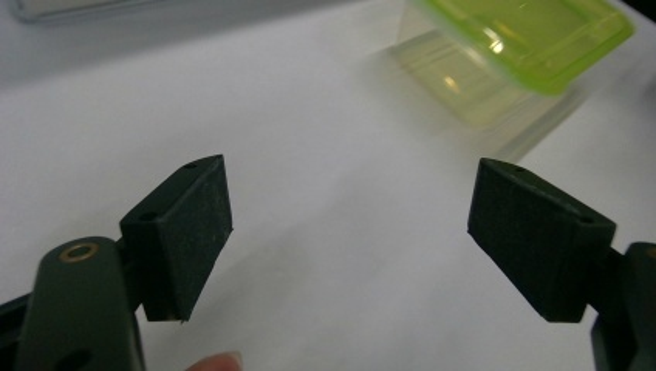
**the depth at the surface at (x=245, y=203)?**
148 mm

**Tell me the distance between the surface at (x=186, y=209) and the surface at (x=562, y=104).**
280 mm

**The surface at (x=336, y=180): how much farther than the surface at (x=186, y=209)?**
90 mm

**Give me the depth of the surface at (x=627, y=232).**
198 mm

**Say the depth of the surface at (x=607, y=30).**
213 mm

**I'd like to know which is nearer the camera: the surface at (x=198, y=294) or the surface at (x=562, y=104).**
The surface at (x=198, y=294)

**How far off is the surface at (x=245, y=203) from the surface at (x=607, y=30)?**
248 mm

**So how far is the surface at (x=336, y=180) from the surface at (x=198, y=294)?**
97 mm

